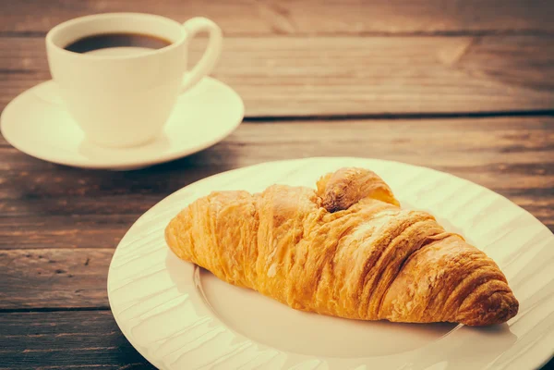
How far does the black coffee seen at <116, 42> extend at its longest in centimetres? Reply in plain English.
My estimate is 6.3 cm.
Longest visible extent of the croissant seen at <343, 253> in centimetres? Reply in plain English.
Maybe 15.7 cm.
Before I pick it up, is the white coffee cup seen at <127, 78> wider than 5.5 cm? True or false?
True
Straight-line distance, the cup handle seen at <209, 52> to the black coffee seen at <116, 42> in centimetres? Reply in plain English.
About 5.9 cm apart.
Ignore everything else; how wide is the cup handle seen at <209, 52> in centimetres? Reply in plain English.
The cup handle seen at <209, 52>: about 2.1 cm.
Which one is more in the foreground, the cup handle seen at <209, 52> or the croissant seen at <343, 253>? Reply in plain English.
Going with the croissant.
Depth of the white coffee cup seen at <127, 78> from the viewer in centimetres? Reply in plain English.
Close to 54.3 cm.
